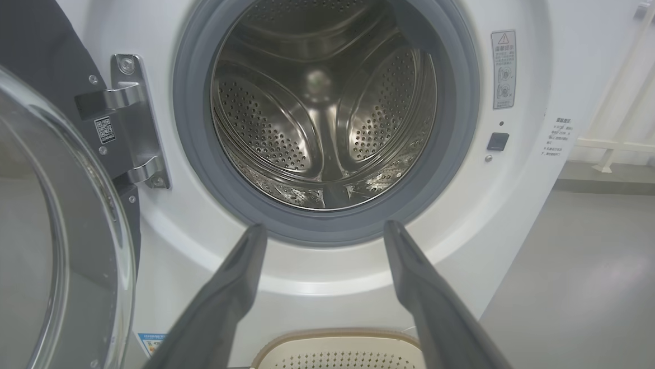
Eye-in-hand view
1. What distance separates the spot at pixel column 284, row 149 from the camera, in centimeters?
About 67cm.
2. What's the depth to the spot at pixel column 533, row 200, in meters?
About 0.35m.
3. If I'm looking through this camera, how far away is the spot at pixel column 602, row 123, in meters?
About 1.30m.
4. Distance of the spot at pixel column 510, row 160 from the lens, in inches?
About 13in.
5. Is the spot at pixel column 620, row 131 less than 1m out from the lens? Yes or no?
No.
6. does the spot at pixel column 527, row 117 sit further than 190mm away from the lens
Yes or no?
Yes.
